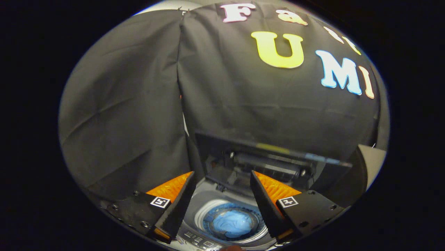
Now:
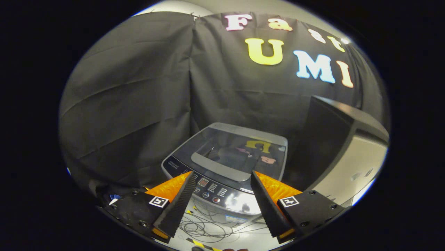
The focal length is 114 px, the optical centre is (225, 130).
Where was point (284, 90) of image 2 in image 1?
[303, 103]
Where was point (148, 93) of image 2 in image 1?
[130, 118]
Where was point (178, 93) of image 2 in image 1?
[169, 112]
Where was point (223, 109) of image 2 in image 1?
[227, 129]
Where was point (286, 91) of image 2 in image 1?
[306, 104]
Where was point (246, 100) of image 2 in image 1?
[256, 117]
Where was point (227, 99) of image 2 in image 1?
[233, 116]
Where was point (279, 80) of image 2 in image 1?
[298, 90]
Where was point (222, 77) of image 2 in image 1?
[224, 87]
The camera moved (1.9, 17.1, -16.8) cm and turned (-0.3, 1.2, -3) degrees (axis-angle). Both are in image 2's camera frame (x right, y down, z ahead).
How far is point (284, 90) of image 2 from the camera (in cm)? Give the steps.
Match in image 1: (303, 103)
Lens distortion: too large to triangulate
Estimated depth ≈ 69.1 cm
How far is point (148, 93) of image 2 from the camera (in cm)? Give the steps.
Match in image 1: (130, 118)
Lens distortion: too large to triangulate
Estimated depth ≈ 55.9 cm
